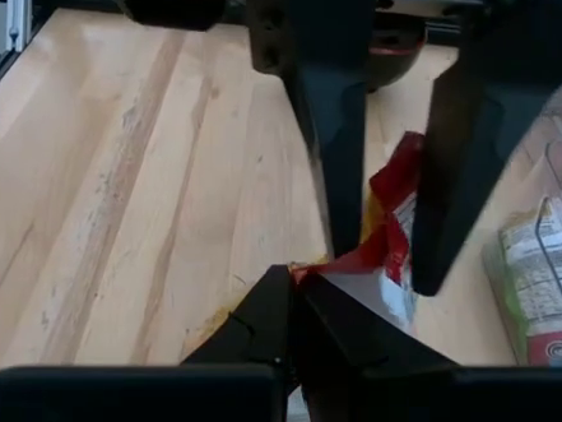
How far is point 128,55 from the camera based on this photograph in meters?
0.483

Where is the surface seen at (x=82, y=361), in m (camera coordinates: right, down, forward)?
(-0.132, 0.100, 0.262)

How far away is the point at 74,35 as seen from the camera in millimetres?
501

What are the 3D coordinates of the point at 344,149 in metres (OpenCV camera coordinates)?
(0.016, -0.015, 0.105)

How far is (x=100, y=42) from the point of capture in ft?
1.622

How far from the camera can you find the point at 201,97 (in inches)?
17.63

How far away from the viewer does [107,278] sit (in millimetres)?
301

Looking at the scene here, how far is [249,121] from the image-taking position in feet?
1.417

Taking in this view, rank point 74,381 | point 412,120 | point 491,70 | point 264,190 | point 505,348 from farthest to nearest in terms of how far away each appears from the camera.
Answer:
1. point 412,120
2. point 264,190
3. point 505,348
4. point 491,70
5. point 74,381

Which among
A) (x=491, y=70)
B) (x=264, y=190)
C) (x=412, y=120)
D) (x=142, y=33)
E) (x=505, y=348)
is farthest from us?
(x=142, y=33)

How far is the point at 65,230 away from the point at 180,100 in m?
0.193

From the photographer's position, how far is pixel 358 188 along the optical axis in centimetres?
10.8

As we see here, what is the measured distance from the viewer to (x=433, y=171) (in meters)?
0.122

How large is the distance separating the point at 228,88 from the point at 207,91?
25mm

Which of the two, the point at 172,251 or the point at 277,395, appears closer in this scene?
the point at 277,395

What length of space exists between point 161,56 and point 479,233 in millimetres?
398

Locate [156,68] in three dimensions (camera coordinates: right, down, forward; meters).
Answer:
(-0.148, -0.169, 0.474)

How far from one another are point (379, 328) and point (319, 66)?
0.062 meters

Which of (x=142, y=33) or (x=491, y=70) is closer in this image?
(x=491, y=70)

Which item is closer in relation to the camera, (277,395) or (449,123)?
(277,395)

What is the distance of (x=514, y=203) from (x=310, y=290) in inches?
14.76

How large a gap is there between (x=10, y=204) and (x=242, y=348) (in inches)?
13.84

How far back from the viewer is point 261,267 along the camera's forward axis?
324 mm
